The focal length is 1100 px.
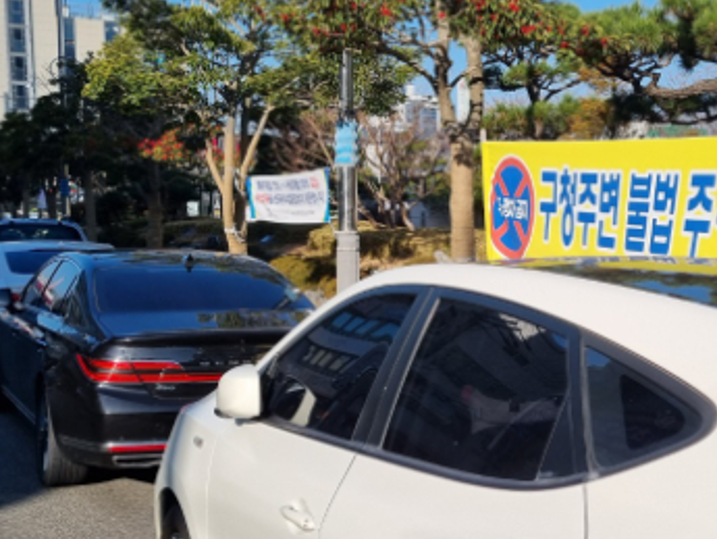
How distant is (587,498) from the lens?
1.91 metres

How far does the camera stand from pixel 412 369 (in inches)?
107

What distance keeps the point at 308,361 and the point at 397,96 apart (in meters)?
18.9

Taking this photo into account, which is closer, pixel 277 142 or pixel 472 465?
pixel 472 465

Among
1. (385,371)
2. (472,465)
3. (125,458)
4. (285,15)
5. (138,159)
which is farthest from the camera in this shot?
(138,159)

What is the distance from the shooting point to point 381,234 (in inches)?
1049

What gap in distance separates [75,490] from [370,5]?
7855 mm

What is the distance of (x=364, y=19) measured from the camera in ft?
44.2

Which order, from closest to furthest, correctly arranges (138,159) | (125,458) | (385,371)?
(385,371), (125,458), (138,159)

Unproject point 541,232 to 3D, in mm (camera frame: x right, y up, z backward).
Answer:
(1557, 323, -9297)

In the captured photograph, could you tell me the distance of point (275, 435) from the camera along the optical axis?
323cm

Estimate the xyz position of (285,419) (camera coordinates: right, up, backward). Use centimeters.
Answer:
(-21, -44, -327)

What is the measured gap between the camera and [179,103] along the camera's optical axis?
81.2 ft

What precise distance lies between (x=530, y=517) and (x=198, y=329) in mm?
4650

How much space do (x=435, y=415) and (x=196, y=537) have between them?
4.79 ft

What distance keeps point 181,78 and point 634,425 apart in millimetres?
22654

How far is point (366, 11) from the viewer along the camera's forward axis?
1340 centimetres

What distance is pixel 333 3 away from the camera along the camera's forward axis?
13463 mm

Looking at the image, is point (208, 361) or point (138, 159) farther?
point (138, 159)

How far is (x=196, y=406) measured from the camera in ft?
13.2

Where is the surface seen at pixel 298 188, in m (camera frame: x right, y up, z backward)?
(-1.01, 1.38, -19.31)

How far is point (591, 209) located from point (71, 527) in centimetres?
457

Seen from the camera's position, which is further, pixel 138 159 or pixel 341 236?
pixel 138 159
